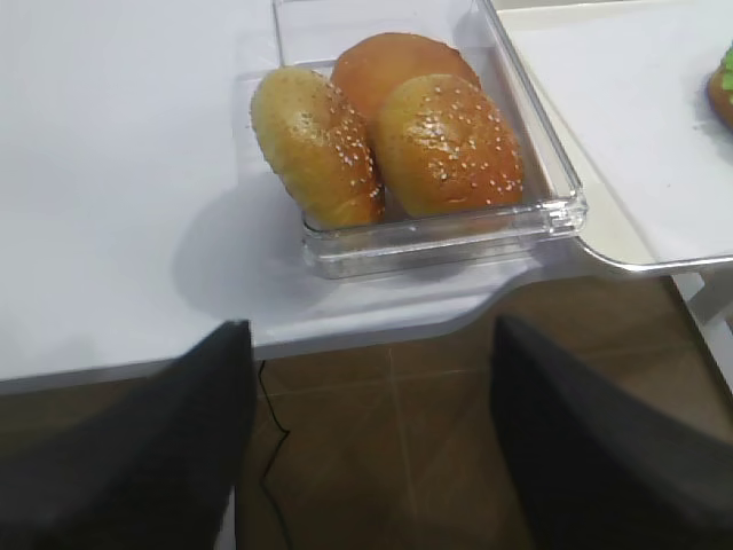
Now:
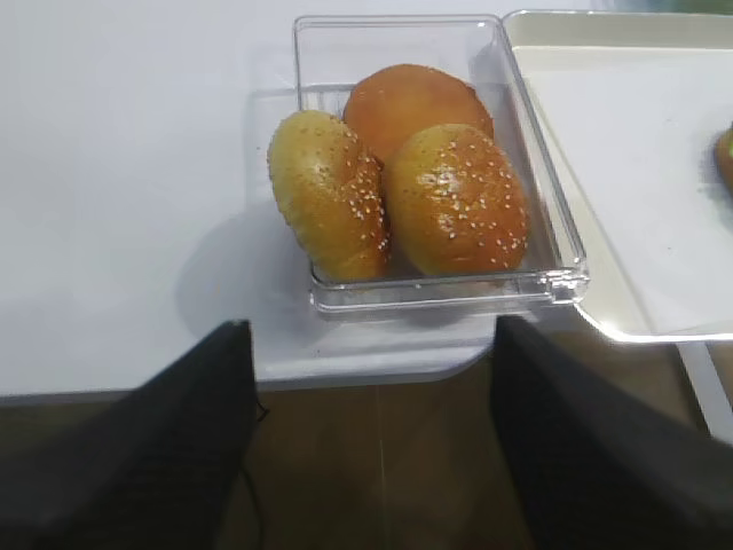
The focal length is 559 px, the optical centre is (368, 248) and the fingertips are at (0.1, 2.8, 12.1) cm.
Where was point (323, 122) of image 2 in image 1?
[303, 73]
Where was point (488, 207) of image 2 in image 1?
[478, 148]
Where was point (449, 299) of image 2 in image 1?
[446, 240]
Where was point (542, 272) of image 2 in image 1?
[538, 205]
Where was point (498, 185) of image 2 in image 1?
[487, 127]
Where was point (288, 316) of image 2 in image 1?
[286, 281]
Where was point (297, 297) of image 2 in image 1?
[294, 261]
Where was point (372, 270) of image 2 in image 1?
[366, 219]
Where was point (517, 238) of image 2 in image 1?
[511, 181]
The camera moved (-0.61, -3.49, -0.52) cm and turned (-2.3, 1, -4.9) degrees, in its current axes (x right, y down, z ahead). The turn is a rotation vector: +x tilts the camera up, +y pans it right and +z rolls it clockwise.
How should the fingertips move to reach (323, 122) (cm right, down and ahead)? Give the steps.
Match in image 1: (303, 73)
Lens distortion: small
With the camera's turn undone = (303, 73) rotated by (2.3, -1, 4.9) degrees = (309, 42)
Parallax in y = 42 − 122 = -80 px
Pixels from centre = 42 − 248 = -206 px
Depth = (focal length × move down − pixels from centre × move ahead) ÷ parallax = (559 × (-3.49) − (-206) × (-0.52)) ÷ (-80) = (-1950.91 − 107.12) ÷ (-80) = -2058.03 ÷ (-80) = 25.7 cm
Right of the camera = (x − centre x) × depth ÷ focal length = (323 − 368) × 25.7 ÷ 559 = -2.1 cm
Down from the camera = (y − centre y) × depth ÷ focal length = (122 − 248) × 25.7 ÷ 559 = -5.8 cm
Offset = (right, down, depth) − fingertips = (-2.1, -5.8, 25.7) − (0.1, 2.8, 12.1) = (-2.2, -8.6, 13.6) cm
Is that point where the fingertips would close? no
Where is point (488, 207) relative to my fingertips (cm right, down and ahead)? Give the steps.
Match in image 1: (478, 148)
Lens distortion: small
With the camera's turn undone = (478, 148) rotated by (2.3, -1, 4.9) degrees = (478, 134)
Parallax in y = 134 − 207 = -73 px
Pixels from centre = 134 − 248 = -114 px
Depth = (focal length × move down − pixels from centre × move ahead) ÷ parallax = (559 × (-3.49) − (-114) × (-0.52)) ÷ (-73) = (-1950.91 − 59.28) ÷ (-73) = -2010.19 ÷ (-73) = 27.5 cm
Right of the camera = (x − centre x) × depth ÷ focal length = (488 − 368) × 27.5 ÷ 559 = 5.9 cm
Down from the camera = (y − centre y) × depth ÷ focal length = (207 − 248) × 27.5 ÷ 559 = -2.0 cm
Offset = (right, down, depth) − fingertips = (5.9, -2.0, 27.5) − (0.1, 2.8, 12.1) = (5.8, -4.8, 15.4) cm
Is that point where the fingertips would close? no
